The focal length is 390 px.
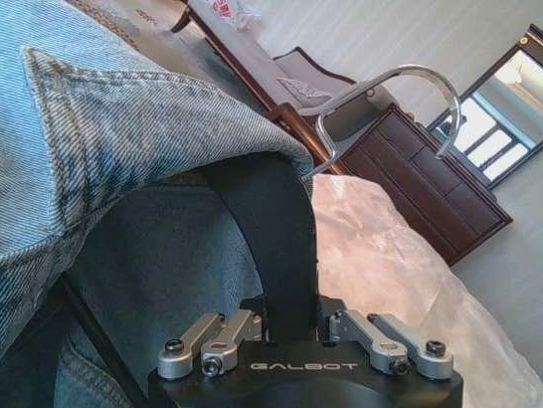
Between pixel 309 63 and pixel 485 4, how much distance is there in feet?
4.616

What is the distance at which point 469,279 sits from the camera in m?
3.021

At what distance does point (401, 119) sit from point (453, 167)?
500 millimetres

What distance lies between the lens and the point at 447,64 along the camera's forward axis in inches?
120.26

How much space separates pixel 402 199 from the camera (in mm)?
2821

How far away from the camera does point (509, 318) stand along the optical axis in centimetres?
289.3

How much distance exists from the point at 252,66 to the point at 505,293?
8.580ft

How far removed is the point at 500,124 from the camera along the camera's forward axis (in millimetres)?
2876

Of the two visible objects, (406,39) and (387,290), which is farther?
(406,39)

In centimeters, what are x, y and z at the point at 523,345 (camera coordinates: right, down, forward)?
(189.3, 106.6, 285.3)

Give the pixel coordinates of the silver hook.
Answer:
[441,83]

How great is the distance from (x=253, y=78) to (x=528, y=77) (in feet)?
6.560

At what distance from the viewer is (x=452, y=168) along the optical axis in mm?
2662

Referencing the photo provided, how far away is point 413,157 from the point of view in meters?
2.784

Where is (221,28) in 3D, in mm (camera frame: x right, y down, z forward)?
(-415, -1448, 3244)

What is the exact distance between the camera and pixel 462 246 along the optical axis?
8.617 ft

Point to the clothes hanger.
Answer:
(280, 246)

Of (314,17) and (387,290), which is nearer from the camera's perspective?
(387,290)

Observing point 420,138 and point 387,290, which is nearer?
point 387,290
